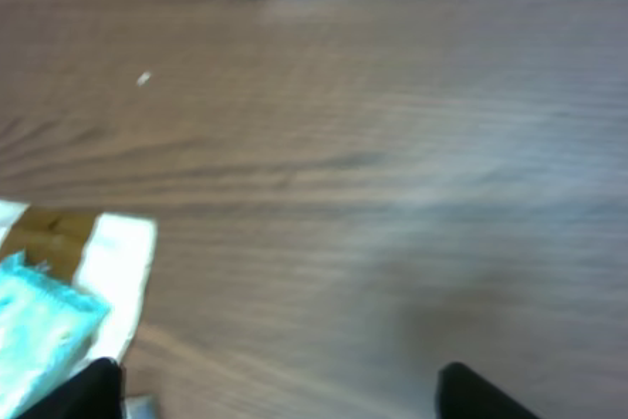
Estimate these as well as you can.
Relative to the gripper, the teal packet is on the left.
The approach-axis offset between the TCP and the teal packet is 133 millimetres.
